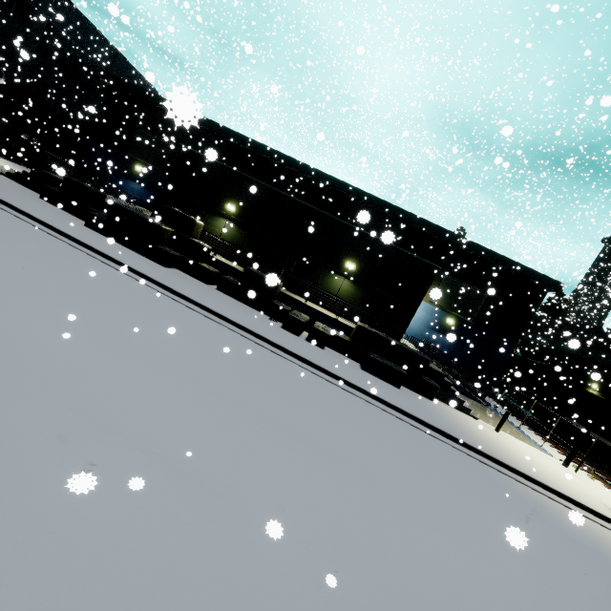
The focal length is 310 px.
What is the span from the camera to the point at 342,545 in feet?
14.9

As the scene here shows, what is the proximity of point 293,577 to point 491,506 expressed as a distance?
22.6ft

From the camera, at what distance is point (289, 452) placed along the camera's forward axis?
615 centimetres

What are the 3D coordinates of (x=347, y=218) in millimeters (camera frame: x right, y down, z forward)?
(3548, -7296, 25516)

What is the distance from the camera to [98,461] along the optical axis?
13.1 ft

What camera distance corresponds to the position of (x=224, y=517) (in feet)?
13.4

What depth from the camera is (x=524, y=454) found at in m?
13.7

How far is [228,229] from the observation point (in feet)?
61.7

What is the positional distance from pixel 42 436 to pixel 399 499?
6.34 m

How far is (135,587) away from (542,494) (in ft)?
43.5

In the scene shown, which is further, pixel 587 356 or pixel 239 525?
pixel 587 356

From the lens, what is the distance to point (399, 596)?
13.8ft

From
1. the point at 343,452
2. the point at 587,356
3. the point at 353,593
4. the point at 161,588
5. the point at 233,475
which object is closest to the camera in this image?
the point at 161,588

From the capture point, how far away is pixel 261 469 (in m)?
5.28

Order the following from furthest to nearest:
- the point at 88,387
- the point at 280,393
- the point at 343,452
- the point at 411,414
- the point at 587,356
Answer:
the point at 587,356
the point at 411,414
the point at 280,393
the point at 343,452
the point at 88,387

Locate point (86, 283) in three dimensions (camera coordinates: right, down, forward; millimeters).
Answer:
(-6802, -697, 9484)

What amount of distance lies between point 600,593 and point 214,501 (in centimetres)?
875

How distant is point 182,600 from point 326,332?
39.1ft

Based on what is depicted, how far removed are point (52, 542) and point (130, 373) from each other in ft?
11.3

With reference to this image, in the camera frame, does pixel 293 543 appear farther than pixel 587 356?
No

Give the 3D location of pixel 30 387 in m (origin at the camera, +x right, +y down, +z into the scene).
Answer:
(-4.17, 1.24, 4.62)

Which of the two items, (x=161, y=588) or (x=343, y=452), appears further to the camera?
(x=343, y=452)

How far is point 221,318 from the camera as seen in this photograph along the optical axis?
12.2 m
